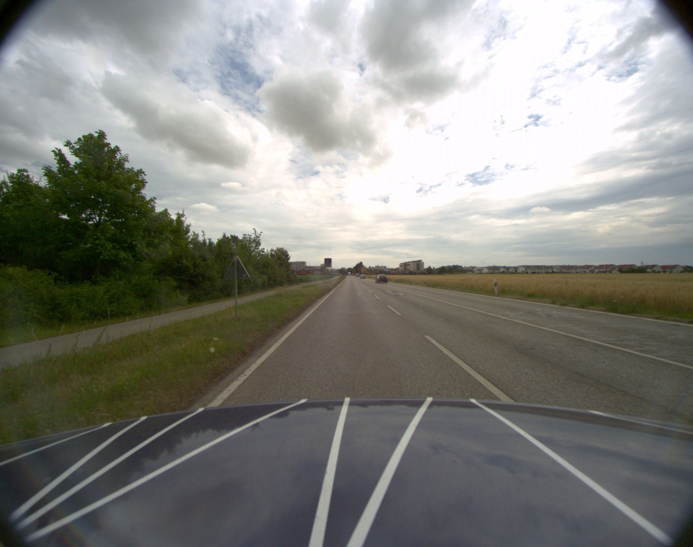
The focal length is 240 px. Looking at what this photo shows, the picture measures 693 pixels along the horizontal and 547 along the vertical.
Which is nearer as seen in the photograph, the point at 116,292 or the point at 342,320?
the point at 342,320

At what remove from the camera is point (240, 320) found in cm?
800

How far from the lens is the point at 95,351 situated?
5.59m

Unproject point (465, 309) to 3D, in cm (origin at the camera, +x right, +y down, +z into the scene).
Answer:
(508, 144, 1054)

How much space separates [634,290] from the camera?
9743 millimetres

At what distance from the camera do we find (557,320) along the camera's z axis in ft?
26.0

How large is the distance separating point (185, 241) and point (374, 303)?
13783 mm

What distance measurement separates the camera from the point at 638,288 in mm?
10024

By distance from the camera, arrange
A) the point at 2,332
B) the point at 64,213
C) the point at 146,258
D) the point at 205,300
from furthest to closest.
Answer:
the point at 205,300 → the point at 146,258 → the point at 64,213 → the point at 2,332

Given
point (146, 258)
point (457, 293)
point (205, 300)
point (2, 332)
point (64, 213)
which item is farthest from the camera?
point (457, 293)

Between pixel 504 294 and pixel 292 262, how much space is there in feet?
117

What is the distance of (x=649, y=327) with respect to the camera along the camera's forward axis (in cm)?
669

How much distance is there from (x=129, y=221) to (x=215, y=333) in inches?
360

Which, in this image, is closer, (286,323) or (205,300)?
(286,323)

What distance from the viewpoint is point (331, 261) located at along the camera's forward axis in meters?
41.4

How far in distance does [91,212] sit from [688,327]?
68.4 ft

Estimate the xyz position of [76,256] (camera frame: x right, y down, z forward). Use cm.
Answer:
(-1302, -97, 1168)

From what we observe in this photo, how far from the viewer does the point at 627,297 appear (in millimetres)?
9485

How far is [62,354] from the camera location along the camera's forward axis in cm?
570

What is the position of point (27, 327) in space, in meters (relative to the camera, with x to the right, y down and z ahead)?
(-9.70, 1.55, 7.37)

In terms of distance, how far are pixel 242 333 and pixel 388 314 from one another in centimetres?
578

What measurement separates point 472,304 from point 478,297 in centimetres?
348

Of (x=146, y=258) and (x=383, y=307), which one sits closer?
(x=383, y=307)
